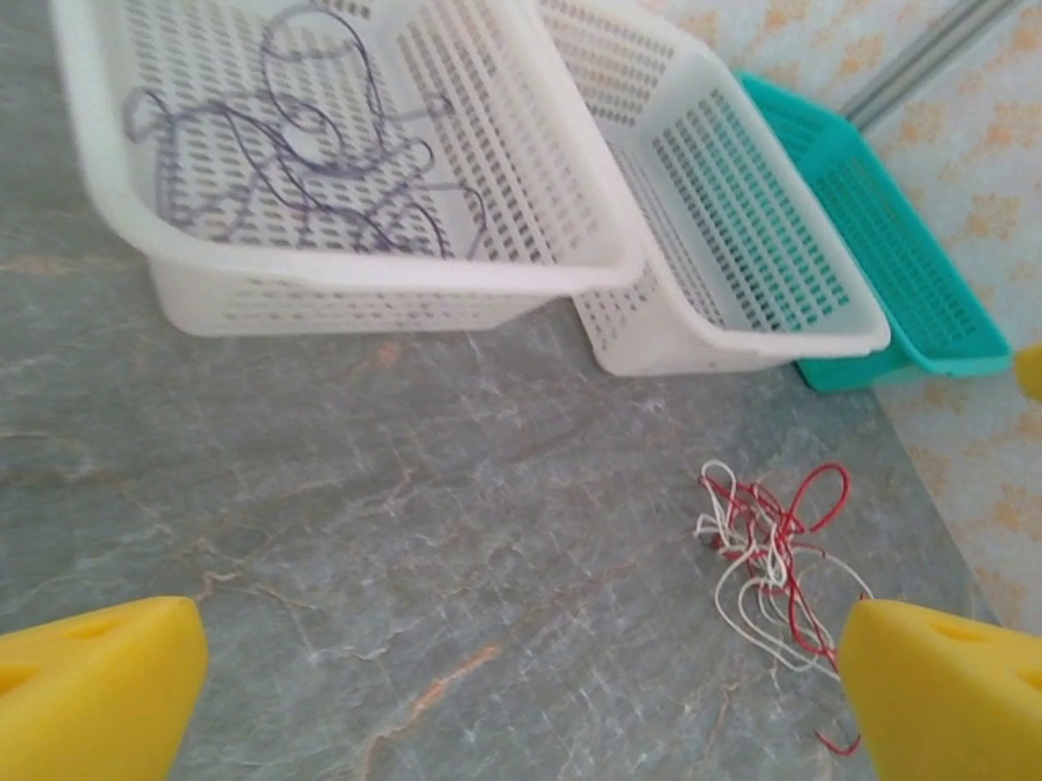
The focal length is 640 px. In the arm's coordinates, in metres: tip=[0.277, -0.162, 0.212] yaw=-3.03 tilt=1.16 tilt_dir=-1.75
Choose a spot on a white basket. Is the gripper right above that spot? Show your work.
White basket: at (518, 139)
Going straight down, the gripper lands at: (225, 758)
Gap right in the picture ≈ 0.075 m
Gap up in the picture ≈ 0.346 m
Picture right, in the arm's axes = (cos(yaw), sin(yaw)) = (cos(-3.03), sin(-3.03)) = (-0.994, -0.111)
Picture up, in the arm's axes = (-sin(yaw), cos(yaw)) = (0.111, -0.994)
Move = gap right × picture right + gap up × picture up = 0.075 × (-0.994, -0.111) + 0.346 × (0.111, -0.994) = (-0.036, -0.352) m
New position = tip + move = (0.277, -0.162) + (-0.036, -0.352) = (0.241, -0.514) m
Length of the move = √((-0.036)² + (-0.352)²) = 0.354 m
Lined up (within 0.02 m)? 0.354 ≥ 0.02, so no
